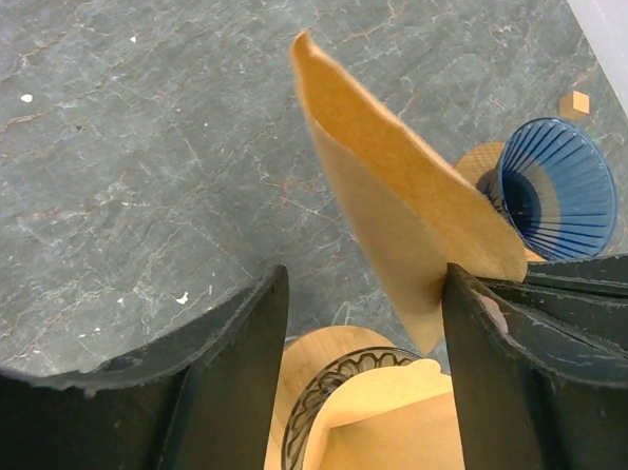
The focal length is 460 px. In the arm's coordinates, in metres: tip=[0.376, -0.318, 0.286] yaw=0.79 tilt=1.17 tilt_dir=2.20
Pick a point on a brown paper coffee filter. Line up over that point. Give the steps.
Brown paper coffee filter: at (425, 222)
Going straight down, the gripper lands at: (363, 275)
Offset right in the picture: about 0.009 m
Offset up in the picture: about 0.012 m
Picture right, in the arm's axes = (cos(yaw), sin(yaw)) = (cos(0.79), sin(0.79)) = (0.704, 0.710)
Picture up, in the arm's axes = (-sin(yaw), cos(yaw)) = (-0.710, 0.704)
Move = offset right * picture right + offset up * picture up = 0.009 * (0.704, 0.710) + 0.012 * (-0.710, 0.704) = (-0.002, 0.015) m
New position = tip + move = (0.376, -0.318) + (-0.002, 0.015) = (0.374, -0.303) m
Distance to move = sqrt((-0.002)^2 + 0.015^2) = 0.015 m
Lined up before moving (within 0.02 m)? 0.015 < 0.02, so yes
